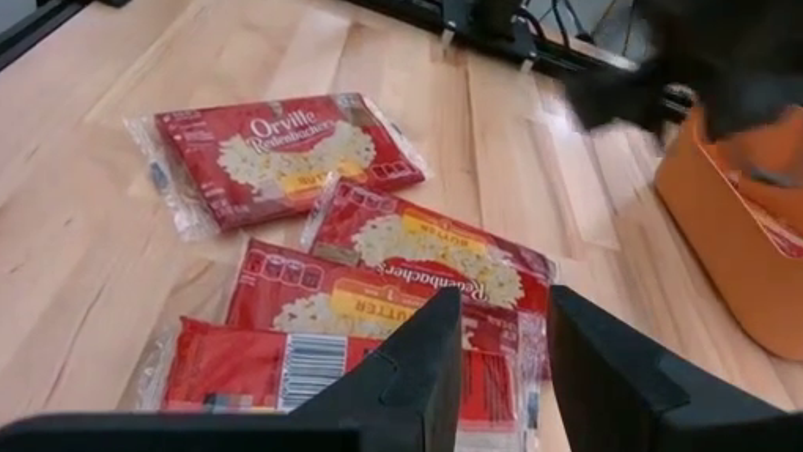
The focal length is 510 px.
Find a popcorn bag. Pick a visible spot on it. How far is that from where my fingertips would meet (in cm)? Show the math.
Where the fingertips would meet: pixel (513, 304), depth: about 10.9 cm
Popcorn bag: pixel (246, 158), depth: about 33.2 cm
Ahead = object depth - fingertip depth = 33.2 - 10.9 = 22.3 cm
Right of the fingertips: about -15.2 cm
Down from the fingertips: about -5.7 cm
Total distance = sqrt(ahead^2 + right^2 + down^2) = sqrt(22.3^2 + (-15.2)^2 + (-5.7)^2) = 27.6 cm
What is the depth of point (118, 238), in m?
0.273
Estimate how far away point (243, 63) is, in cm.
43.5
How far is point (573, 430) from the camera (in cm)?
8.8
